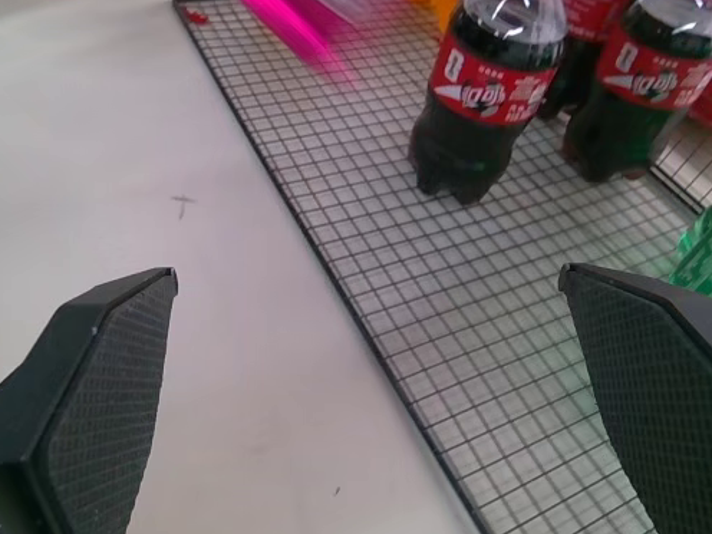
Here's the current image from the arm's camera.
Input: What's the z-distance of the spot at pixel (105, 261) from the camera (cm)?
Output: 28.1 centimetres.
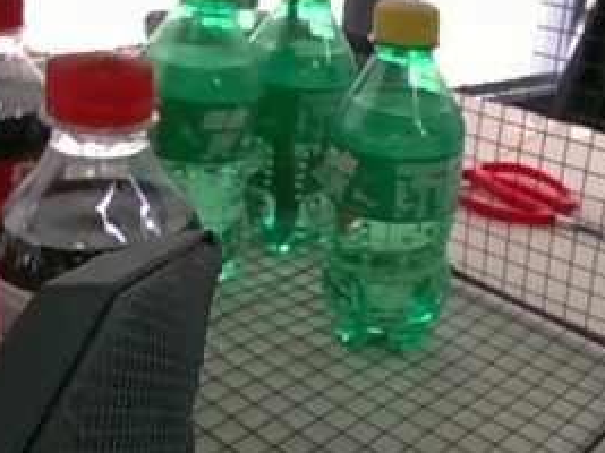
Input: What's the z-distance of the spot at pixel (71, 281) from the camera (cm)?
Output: 8.3 centimetres.
